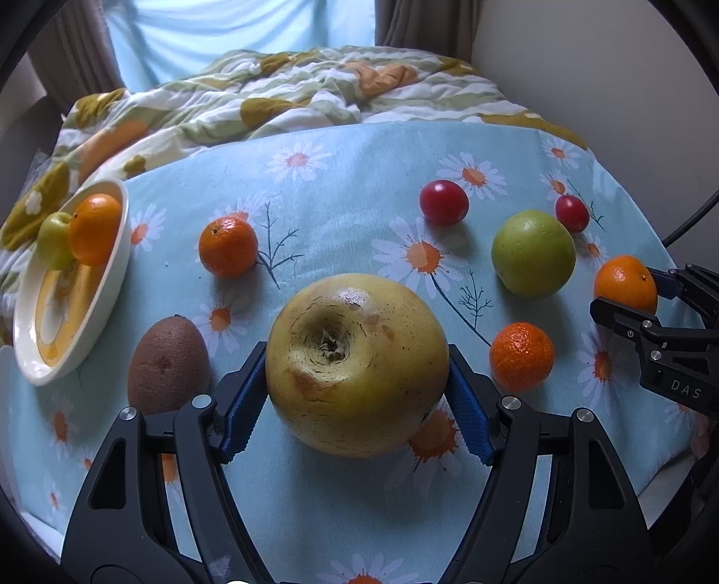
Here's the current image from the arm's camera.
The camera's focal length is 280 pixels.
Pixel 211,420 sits 7cm from the camera.
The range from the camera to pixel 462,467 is 11cm.
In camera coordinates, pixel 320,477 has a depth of 11cm.
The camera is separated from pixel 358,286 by 9cm.
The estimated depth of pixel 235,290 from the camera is 16cm.
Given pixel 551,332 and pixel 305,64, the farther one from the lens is pixel 305,64.
